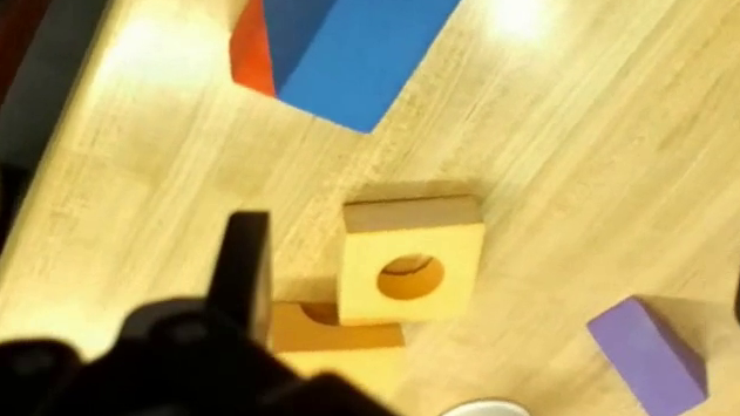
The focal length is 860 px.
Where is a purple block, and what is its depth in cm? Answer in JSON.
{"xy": [659, 366], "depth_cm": 53.3}
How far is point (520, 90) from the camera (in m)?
0.428
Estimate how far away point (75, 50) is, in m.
1.554
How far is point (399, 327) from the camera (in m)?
0.496
